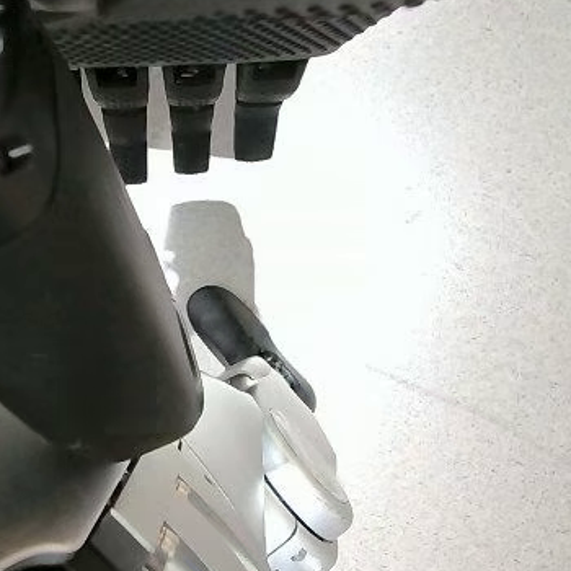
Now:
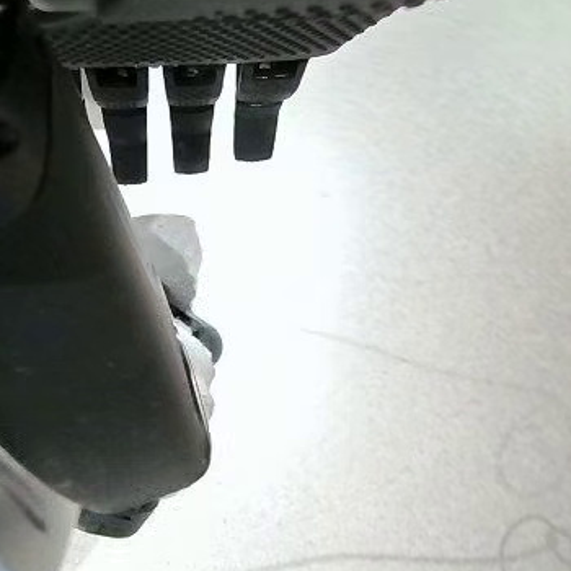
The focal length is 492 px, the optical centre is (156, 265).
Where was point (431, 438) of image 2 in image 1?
[529, 550]
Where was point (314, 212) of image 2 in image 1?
[445, 284]
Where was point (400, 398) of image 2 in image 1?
[503, 501]
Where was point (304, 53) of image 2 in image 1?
on the gripper
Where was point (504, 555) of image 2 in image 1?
out of view
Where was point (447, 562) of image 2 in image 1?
out of view
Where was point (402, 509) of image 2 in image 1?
out of view
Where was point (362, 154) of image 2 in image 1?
[515, 230]
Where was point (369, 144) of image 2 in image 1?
[525, 221]
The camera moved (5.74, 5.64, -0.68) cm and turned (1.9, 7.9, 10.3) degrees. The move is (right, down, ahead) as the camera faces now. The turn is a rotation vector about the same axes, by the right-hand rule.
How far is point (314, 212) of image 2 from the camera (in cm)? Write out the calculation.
In image 1: (445, 284)
Lens distortion: small
Without the rotation = (445, 284) rotated by (-1.9, -7.9, -10.3) degrees = (361, 256)
Shift in x = 361 - 314 = 47 px
Pixels from centre = 361 - 156 = 205 px
Depth = (focal length · move right - pixels from centre · move ahead) / shift = (492 · 5.74 - 205 · (-0.68)) / 47 = (2824.08 - (-139.4)) / 47 = 2963.48 / 47 = 63.1 cm
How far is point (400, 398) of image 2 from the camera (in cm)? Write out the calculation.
In image 1: (503, 501)
Lens distortion: small
Without the rotation = (503, 501) rotated by (-1.9, -7.9, -10.3) degrees = (448, 444)
Shift in x = 448 - 400 = 48 px
Pixels from centre = 448 - 156 = 292 px
Depth = (focal length · move right - pixels from centre · move ahead) / shift = (492 · 5.74 - 292 · (-0.68)) / 48 = (2824.08 - (-198.56)) / 48 = 3022.64 / 48 = 63.0 cm
